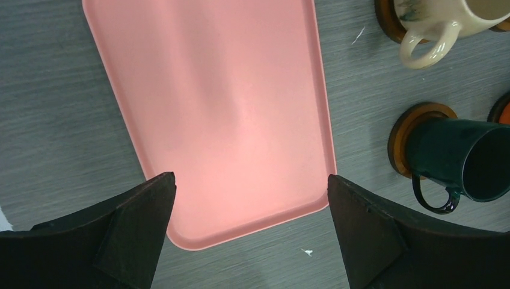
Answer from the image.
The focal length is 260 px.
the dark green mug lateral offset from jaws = 0.22 m right.
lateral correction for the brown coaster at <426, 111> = Right.
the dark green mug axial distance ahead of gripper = 0.09 m.
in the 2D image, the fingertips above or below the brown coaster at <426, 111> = Below.
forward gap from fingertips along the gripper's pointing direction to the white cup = 0.16 m.
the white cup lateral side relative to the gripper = Right.
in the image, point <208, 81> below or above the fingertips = Above.
